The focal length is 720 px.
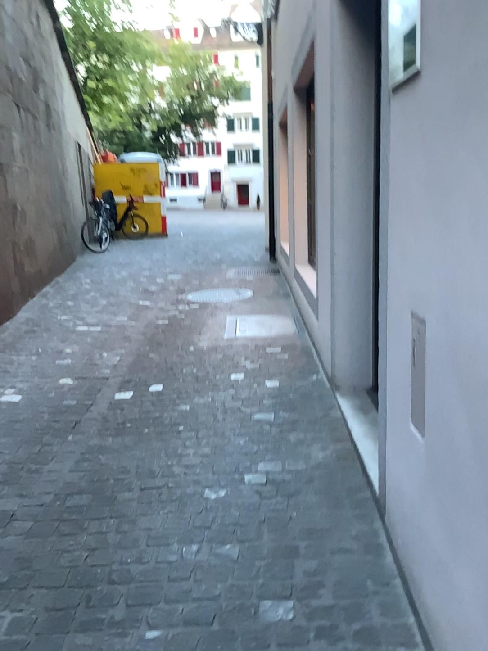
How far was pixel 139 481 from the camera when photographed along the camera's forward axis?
9.72 ft

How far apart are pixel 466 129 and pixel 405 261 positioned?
2.06ft

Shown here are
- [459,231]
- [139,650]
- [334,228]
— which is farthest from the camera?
[334,228]

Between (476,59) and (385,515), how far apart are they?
4.98 ft

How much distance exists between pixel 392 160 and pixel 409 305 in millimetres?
436

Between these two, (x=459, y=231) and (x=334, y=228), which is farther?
(x=334, y=228)

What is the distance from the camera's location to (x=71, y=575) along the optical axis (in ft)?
7.53

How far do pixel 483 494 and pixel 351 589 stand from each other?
91cm

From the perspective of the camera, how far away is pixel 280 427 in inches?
136

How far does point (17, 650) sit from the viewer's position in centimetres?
196

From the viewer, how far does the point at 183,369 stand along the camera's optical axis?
14.9 ft

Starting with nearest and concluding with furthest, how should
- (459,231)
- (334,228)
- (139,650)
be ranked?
(459,231), (139,650), (334,228)

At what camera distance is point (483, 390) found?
1326 millimetres

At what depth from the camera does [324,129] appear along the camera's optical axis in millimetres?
3753

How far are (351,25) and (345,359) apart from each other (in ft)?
5.64

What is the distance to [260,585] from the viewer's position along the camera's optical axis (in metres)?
2.17

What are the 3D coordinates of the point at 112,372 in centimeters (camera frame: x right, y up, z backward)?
(-83, -30, -456)

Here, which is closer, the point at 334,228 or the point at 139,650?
the point at 139,650

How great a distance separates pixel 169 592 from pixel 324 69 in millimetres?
2682

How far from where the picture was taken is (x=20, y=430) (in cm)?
362

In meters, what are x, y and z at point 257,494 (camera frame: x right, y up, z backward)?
(0.05, -0.65, -2.79)

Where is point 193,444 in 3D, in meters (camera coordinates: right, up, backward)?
(-0.23, -0.54, -3.33)
